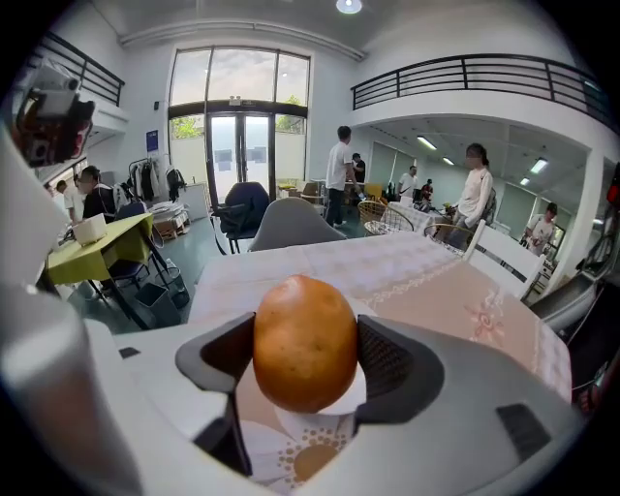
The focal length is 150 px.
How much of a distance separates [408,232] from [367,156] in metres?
4.995

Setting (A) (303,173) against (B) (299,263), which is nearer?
(B) (299,263)

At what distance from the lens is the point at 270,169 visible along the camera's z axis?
11.796 feet

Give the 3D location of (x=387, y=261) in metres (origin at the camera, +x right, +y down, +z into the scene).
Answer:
(0.188, 0.037, 0.325)

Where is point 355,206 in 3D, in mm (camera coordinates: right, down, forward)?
(1234, -1050, 3797)

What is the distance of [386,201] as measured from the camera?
16.403 feet

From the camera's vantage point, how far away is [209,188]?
3.130 metres

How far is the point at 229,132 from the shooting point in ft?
9.081

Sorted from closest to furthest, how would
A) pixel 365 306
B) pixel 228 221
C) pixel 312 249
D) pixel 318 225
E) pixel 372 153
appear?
1. pixel 365 306
2. pixel 312 249
3. pixel 318 225
4. pixel 228 221
5. pixel 372 153

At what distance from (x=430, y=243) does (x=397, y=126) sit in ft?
14.975

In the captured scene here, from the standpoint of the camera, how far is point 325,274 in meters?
0.273

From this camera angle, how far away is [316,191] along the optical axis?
11.319 feet

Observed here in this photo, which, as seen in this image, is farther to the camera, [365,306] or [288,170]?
[288,170]

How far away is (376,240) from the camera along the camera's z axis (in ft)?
1.386

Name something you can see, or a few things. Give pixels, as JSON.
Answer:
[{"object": "white plate", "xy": [357, 395]}]

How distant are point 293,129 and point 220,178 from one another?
7.681 ft

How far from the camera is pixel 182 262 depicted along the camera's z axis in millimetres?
1617

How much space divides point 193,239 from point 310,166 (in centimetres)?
332.9
